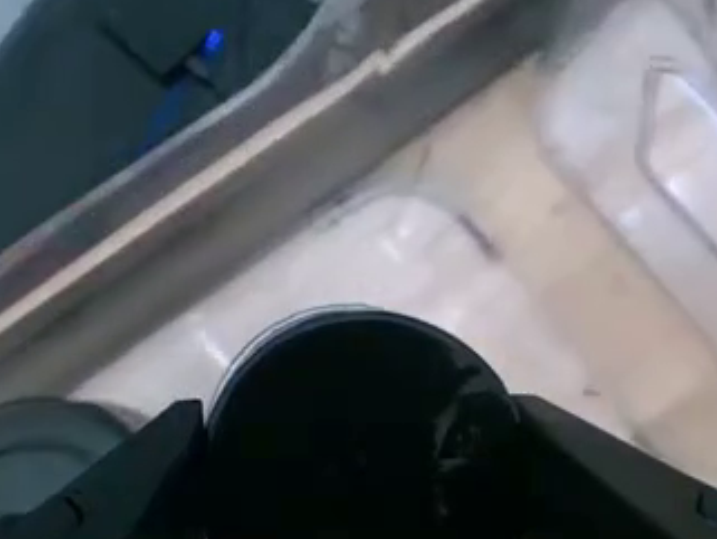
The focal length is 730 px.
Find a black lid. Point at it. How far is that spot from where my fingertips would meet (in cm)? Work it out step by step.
Where the fingertips would meet: at (350, 422), depth ≈ 11.0 cm
Black lid: at (360, 473), depth ≈ 9.3 cm
Ahead = object depth - fingertip depth = 9.3 - 11.0 = -1.7 cm
Right of the fingertips ≈ 0.0 cm
Down from the fingertips ≈ 0.4 cm
Distance = √(ahead² + right² + down²) = √((-1.7)² + 0.0² + 0.4²) = 1.7 cm
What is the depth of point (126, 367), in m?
0.22
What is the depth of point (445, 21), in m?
0.20
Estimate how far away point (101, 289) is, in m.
0.20
